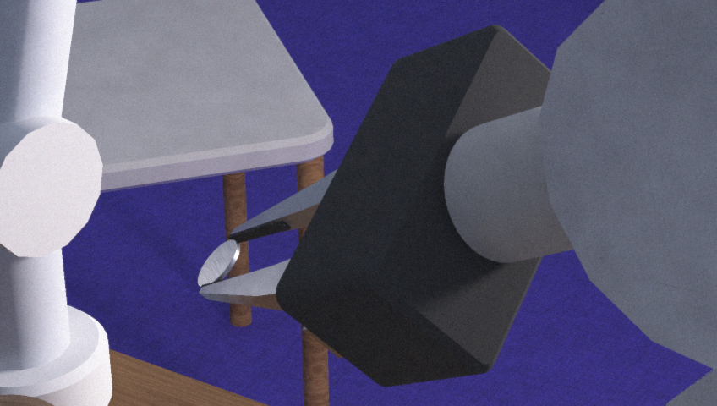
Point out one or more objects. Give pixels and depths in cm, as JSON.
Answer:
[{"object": "coin", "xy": [219, 262], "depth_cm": 80.3}]

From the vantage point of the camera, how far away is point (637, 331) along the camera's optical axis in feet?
8.138

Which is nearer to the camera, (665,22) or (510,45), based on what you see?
(665,22)

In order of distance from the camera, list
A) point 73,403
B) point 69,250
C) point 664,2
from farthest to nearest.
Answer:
point 69,250 > point 73,403 > point 664,2

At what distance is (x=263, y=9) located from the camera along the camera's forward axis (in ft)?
11.137

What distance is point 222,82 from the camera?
2069 mm

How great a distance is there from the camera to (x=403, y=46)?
3254 mm

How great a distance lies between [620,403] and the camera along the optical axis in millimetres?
2342

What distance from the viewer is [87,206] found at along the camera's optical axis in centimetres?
89.0

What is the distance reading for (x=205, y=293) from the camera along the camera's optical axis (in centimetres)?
79.0

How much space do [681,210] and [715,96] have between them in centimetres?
3.7

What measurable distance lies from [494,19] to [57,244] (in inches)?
98.83

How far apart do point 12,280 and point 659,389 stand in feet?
5.175

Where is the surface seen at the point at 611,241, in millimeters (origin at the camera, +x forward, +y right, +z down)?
(537, 70, 11)

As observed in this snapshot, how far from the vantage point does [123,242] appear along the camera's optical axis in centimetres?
269.4

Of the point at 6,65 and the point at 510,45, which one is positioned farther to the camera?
the point at 6,65

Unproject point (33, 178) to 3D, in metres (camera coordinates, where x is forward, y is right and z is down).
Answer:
(0.859, -0.143, -0.011)

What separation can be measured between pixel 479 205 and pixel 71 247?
2098mm
